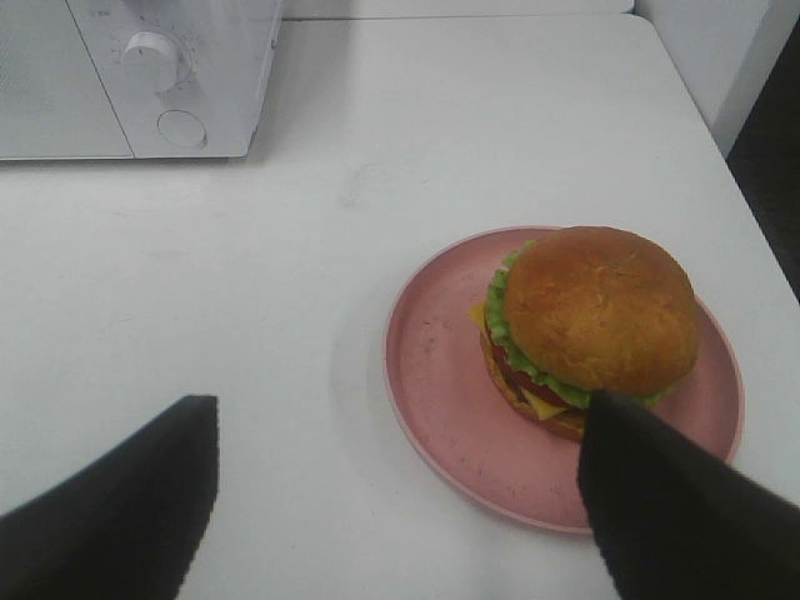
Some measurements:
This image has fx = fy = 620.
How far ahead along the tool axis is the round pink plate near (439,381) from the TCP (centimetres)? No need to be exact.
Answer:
24
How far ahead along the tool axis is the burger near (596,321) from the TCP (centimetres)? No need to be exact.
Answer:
18
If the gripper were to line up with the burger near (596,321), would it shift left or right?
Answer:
right
